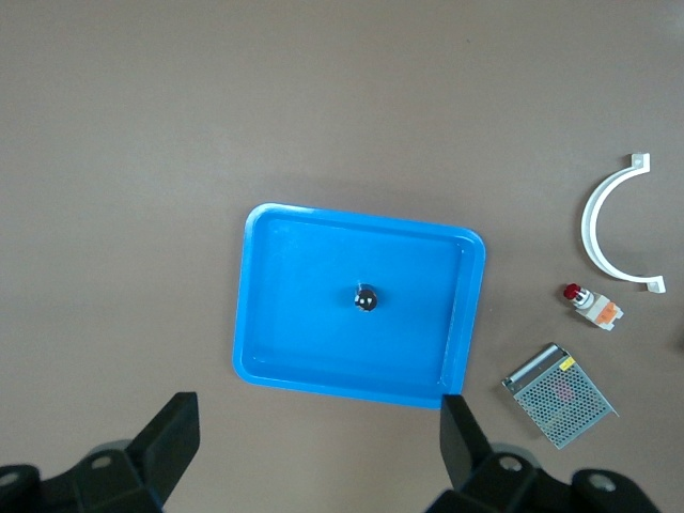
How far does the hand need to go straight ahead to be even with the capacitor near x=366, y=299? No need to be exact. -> 39 cm
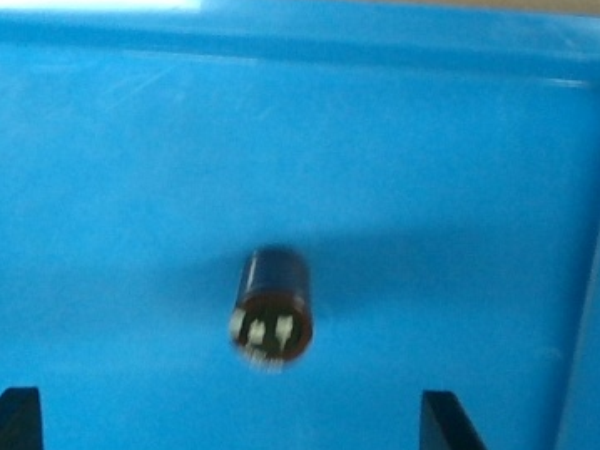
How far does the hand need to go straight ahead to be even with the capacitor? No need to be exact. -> 6 cm
